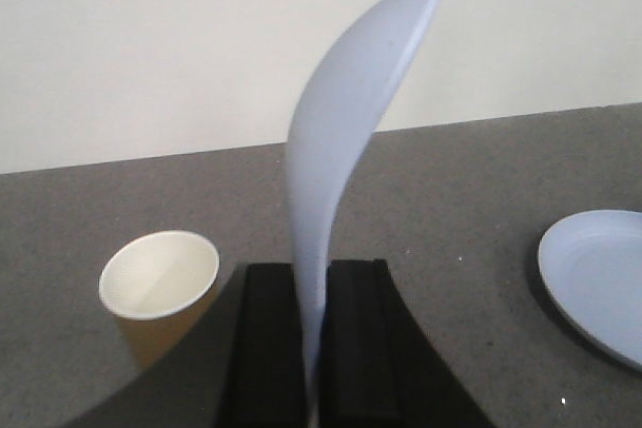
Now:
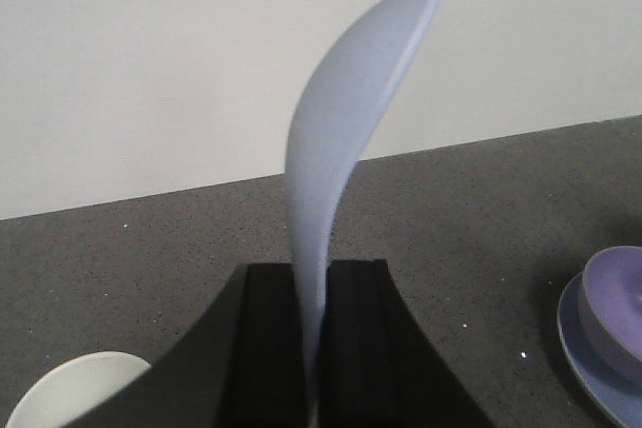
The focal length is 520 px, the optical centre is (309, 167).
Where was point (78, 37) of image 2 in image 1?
[146, 11]
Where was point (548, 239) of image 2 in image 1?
[541, 199]
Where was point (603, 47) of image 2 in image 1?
[605, 38]
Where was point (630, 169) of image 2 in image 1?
[627, 147]
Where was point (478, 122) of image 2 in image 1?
[488, 103]
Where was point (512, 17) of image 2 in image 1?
[519, 6]
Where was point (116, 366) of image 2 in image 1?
[174, 242]
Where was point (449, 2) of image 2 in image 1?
out of view
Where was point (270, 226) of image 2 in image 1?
hidden
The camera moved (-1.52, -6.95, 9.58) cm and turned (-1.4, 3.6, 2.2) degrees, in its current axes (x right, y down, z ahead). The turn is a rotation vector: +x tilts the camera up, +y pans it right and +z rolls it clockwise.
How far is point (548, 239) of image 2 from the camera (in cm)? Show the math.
Match in image 1: (541, 199)
Lens distortion: small
With the camera's turn undone = (541, 199) rotated by (1.4, -3.6, -2.2) degrees = (503, 178)
Parallax in y = 178 - 239 = -61 px
Pixels from centre = 178 - 167 = 11 px
Depth = (focal length × move down - pixels from centre × move ahead) / parallax = (520 × (-6.95) - 11 × 9.58) / (-61) = (-3614 - 105.38) / (-61) = -3719.38 / (-61) = 61.0 cm
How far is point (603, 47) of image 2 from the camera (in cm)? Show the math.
Match in image 1: (605, 38)
Lens distortion: small
With the camera's turn undone = (605, 38) rotated by (1.4, -3.6, -2.2) degrees = (560, 18)
Parallax in x = 560 - 603 = -43 px
Pixels from centre = 560 - 309 = 251 px
Depth = (focal length × move right - pixels from centre × move ahead) / parallax = (520 × (-1.52) - 251 × 9.58) / (-43) = (-790.4 - 2404.58) / (-43) = -3194.98 / (-43) = 74.3 cm
